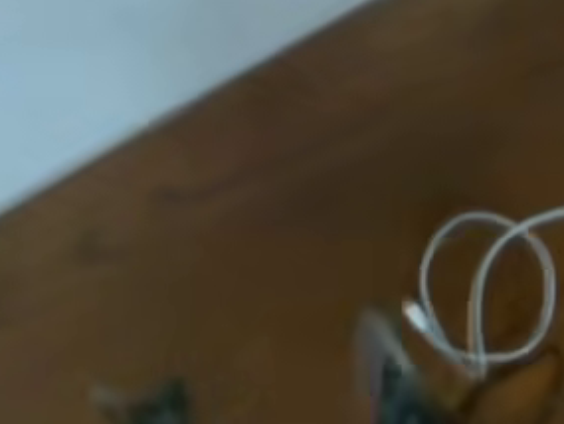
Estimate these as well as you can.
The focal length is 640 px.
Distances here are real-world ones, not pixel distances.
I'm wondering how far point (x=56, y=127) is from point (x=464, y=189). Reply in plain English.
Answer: About 32.7 centimetres, straight-line.
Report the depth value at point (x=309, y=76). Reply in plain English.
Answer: 57.1 centimetres, roughly.
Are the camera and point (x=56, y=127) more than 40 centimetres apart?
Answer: yes
